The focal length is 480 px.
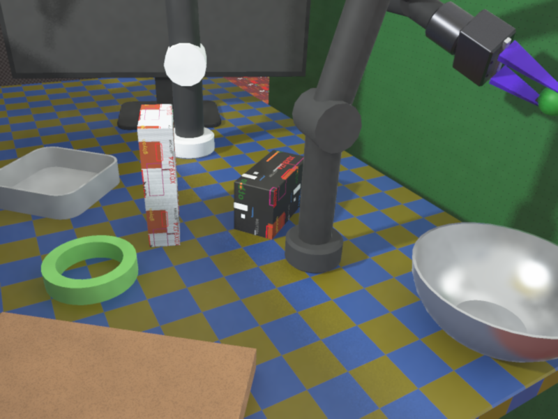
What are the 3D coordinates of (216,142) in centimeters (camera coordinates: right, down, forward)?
(-12.6, -13.6, 97.2)

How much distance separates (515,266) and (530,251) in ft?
0.083

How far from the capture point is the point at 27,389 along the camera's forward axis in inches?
15.92

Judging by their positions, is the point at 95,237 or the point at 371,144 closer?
the point at 95,237

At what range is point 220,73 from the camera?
106.6 cm

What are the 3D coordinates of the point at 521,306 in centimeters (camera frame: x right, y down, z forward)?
(28.0, 11.3, 55.7)

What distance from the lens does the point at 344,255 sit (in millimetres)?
645

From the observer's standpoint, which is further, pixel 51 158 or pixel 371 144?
pixel 371 144

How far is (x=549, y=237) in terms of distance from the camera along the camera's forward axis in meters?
0.853

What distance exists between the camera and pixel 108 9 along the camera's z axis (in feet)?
3.145

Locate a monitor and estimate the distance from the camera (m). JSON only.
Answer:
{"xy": [144, 42], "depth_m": 1.003}

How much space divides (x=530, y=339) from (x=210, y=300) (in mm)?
327

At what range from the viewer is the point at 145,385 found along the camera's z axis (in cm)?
41.4

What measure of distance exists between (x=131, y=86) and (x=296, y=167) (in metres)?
0.770

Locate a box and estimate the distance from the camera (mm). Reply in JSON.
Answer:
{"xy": [268, 194], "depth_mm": 638}

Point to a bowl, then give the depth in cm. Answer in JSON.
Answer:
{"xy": [491, 288], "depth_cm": 57.9}

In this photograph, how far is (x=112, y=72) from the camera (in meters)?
1.020

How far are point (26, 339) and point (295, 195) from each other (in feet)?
1.313

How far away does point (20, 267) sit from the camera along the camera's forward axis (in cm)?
59.1
